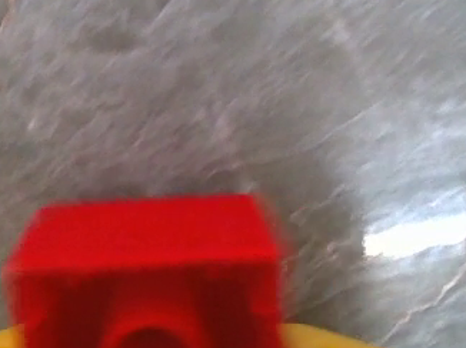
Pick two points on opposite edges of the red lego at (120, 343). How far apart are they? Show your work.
Actual span ≈ 3.2 cm
Edges: (25, 347), (280, 338)
Span in the image = √((280 − 25)² + (347 − 338)²) = 255 px
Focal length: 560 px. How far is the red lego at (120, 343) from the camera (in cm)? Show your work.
Depth = focal length × actual span / span in the image = 560 × 3.2 / 255 = 7.0 cm
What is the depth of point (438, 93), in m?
0.08
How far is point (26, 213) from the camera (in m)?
0.09
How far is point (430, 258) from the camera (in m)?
0.09
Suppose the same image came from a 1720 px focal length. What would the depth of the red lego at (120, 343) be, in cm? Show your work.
Depth = focal length × actual span / span in the image = 1720 × 3.2 / 255 = 21.6 cm
